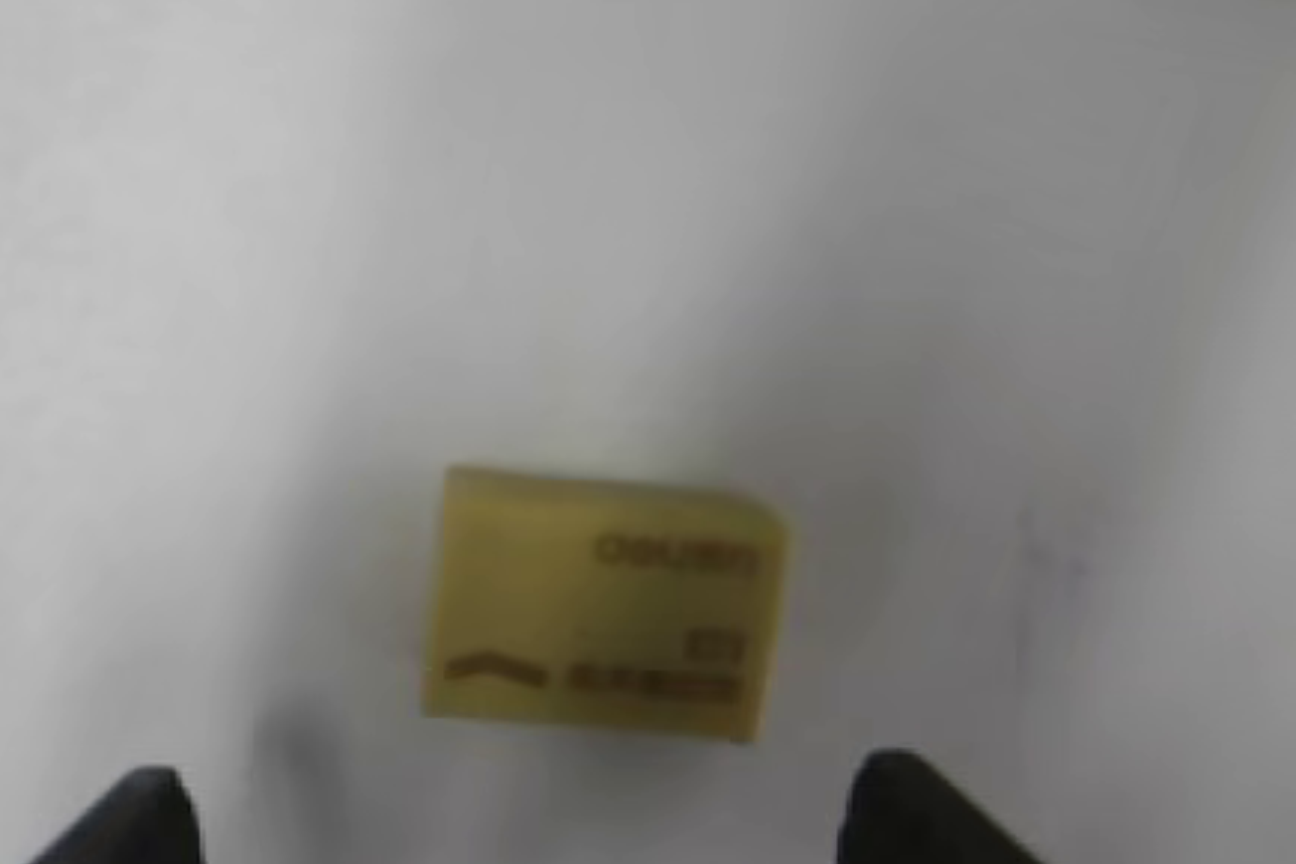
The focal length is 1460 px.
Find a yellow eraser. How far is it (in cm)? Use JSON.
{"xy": [594, 606], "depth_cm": 12.9}
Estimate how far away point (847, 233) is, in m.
0.13
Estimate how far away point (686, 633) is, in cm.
13.0
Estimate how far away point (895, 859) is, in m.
0.10
